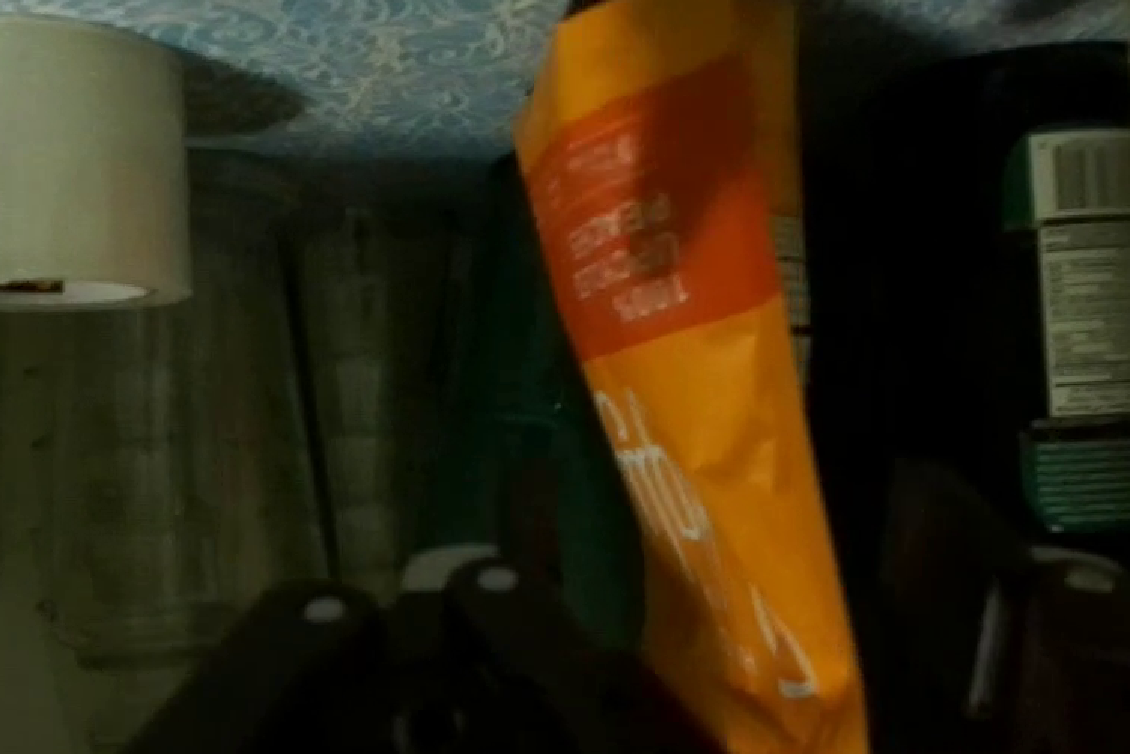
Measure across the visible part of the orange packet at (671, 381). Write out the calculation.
Real size ≈ 4.1 cm
Edge pixels: (594, 396), (794, 360)
Size in pixels = √((794 - 594)² + (396 - 360)²) = 203 px
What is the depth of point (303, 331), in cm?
33.6
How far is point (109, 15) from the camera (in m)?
0.208
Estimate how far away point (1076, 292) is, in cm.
24.8
